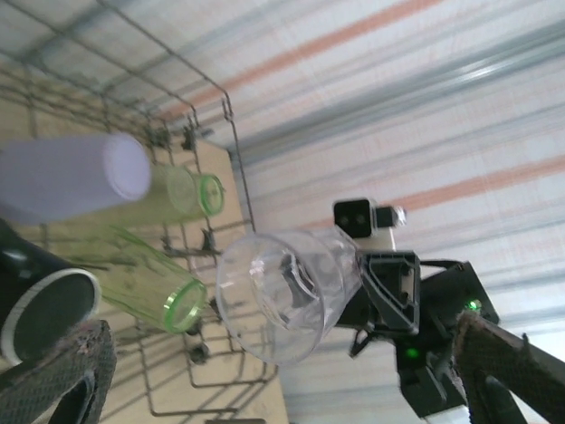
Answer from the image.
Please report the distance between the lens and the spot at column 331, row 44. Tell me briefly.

The spot at column 331, row 44 lies at roughly 24.0 in from the camera.

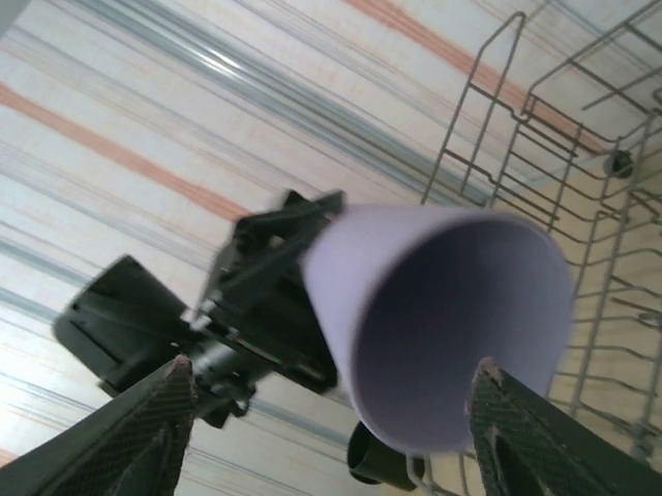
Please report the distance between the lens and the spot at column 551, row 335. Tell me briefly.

The spot at column 551, row 335 lies at roughly 5.7 in from the camera.

